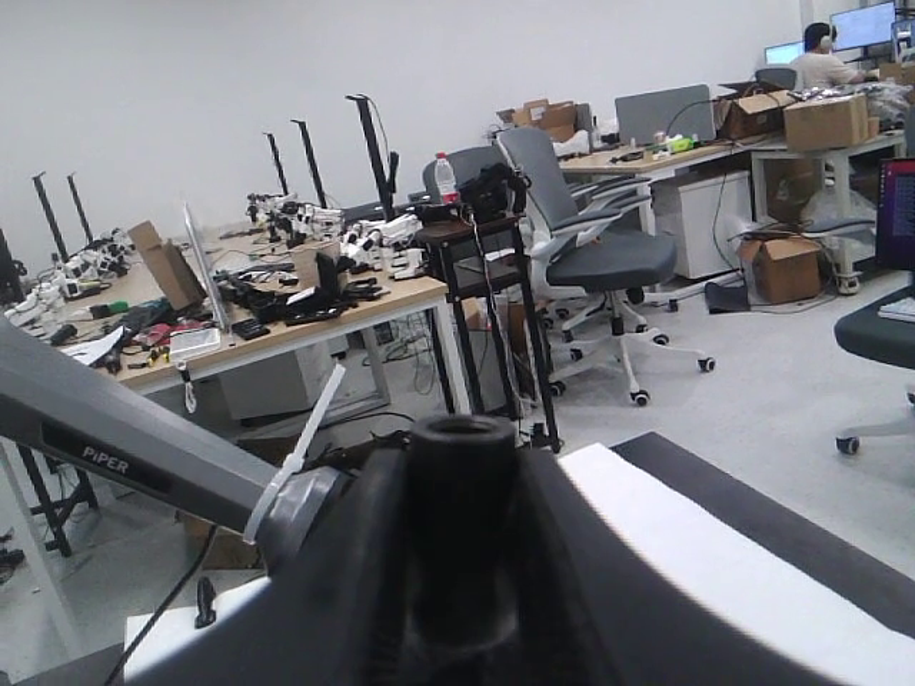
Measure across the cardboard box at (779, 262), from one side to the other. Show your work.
Actual size ≈ 30.6 cm
Edge pixels: (778, 239), (781, 304)
Size in pixels = sqrt((781 - 778)^2 + (304 - 239)^2) = 65 px
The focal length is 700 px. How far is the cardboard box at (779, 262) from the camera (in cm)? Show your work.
Distance from the camera = focal length * actual size / size in pixels = 700 * 30.6 / 65 = 329.5 cm
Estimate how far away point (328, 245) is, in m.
2.129
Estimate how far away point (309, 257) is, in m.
2.122
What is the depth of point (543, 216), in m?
2.624
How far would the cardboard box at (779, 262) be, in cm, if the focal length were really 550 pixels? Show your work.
Distance from the camera = focal length * actual size / size in pixels = 550 * 30.6 / 65 = 258.9 cm
